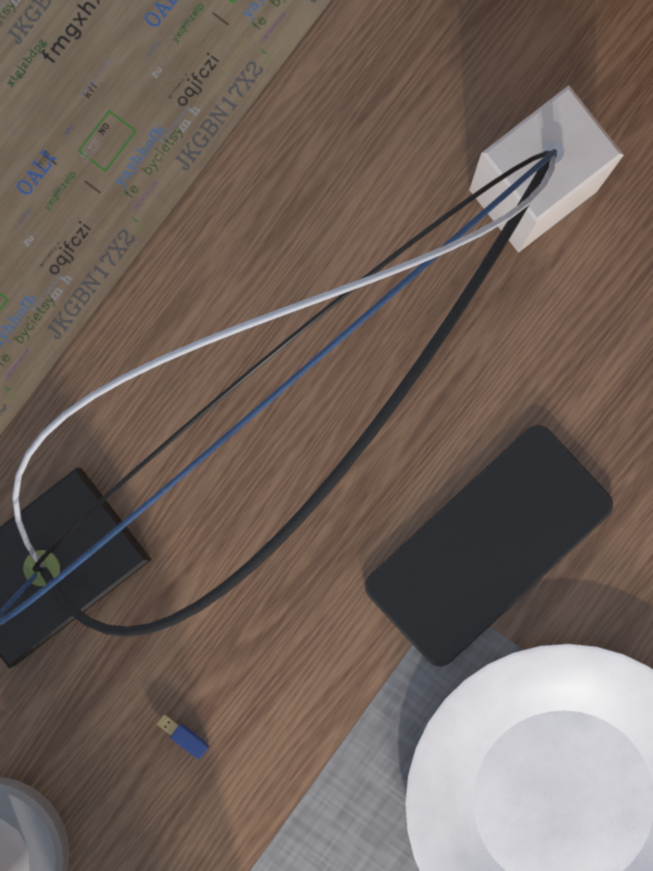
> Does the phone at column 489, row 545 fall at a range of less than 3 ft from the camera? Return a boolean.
false
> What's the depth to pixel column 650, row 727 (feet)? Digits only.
4.3
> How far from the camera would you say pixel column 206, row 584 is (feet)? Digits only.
4.3
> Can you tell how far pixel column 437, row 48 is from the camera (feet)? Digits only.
4.4
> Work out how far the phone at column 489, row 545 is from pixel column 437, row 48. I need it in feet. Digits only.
1.1
